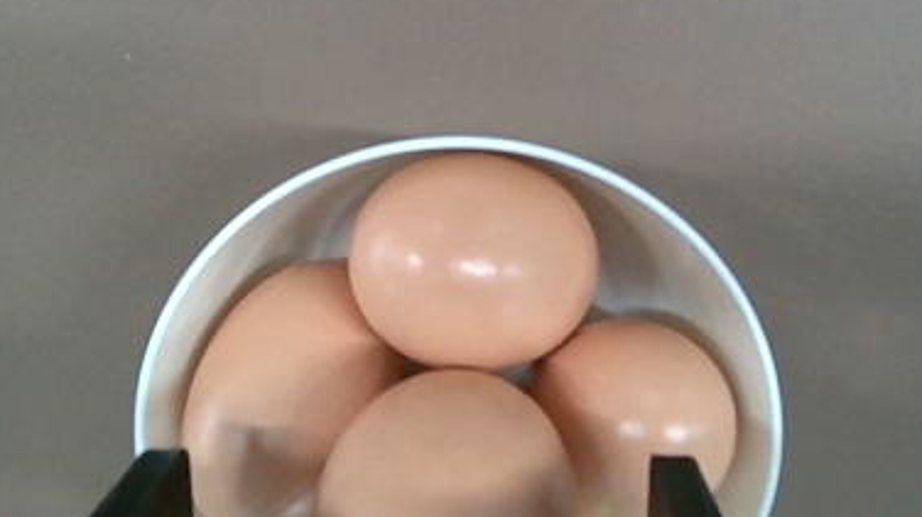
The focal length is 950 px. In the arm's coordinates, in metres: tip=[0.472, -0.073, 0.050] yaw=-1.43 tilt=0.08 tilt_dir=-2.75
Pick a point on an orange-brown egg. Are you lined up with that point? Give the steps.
Orange-brown egg: pixel (295, 361)
Where the gripper would land: (426, 488)
Offset right in the picture ≈ -0.023 m
Offset up in the picture ≈ 0.018 m
Picture right, in the arm's axes = (cos(yaw), sin(yaw)) = (cos(-1.43), sin(-1.43)) = (0.140, -0.990)
Picture up, in the arm's axes = (-sin(yaw), cos(yaw)) = (0.990, 0.140)
Move = offset right × picture right + offset up × picture up = -0.023 × (0.140, -0.990) + 0.018 × (0.990, 0.140) = (0.015, 0.025) m
Target = tip + move = (0.472, -0.073) + (0.015, 0.025) = (0.487, -0.048) m
Distance to move = √(0.015² + 0.025²) = 0.029 m
Lined up (within 0.02 m)? 0.029 ≥ 0.02, so no
